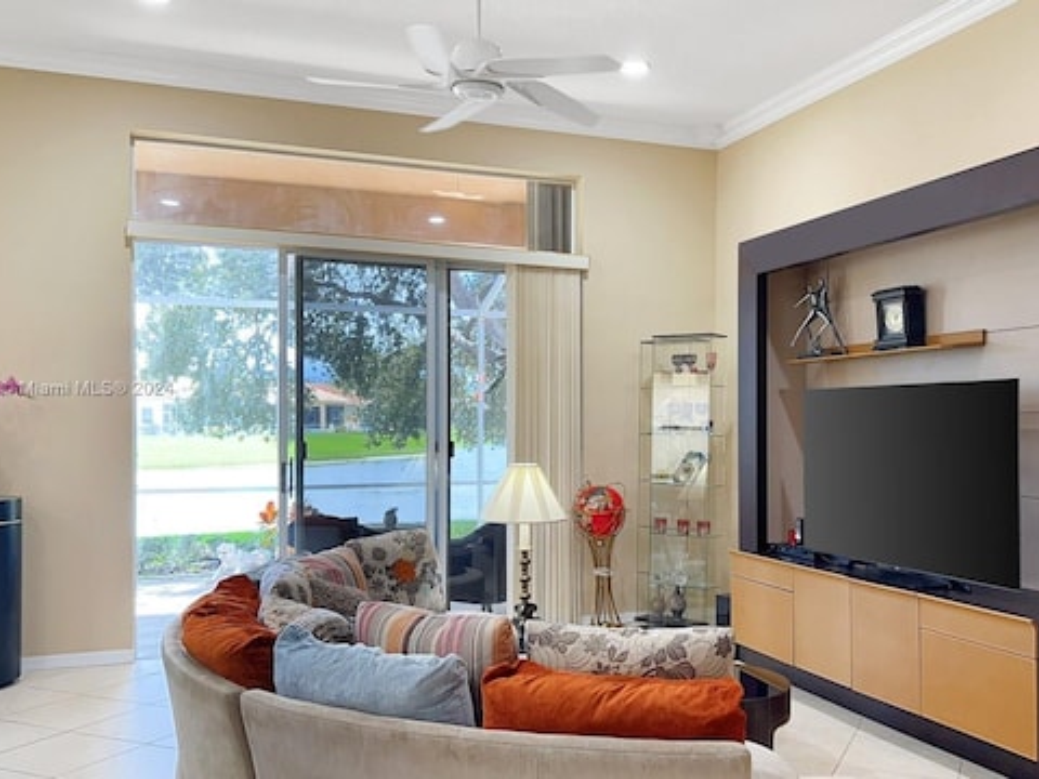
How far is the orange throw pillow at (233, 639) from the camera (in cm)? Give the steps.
Edges: (245, 574), (245, 689)
Actual size ~ 29.7 cm
Apparent size = 689 - 574 = 115 px
Focal length ~ 990 px
Distance = focal length * actual size / apparent size = 990 * 29.7 / 115 = 255.7 cm
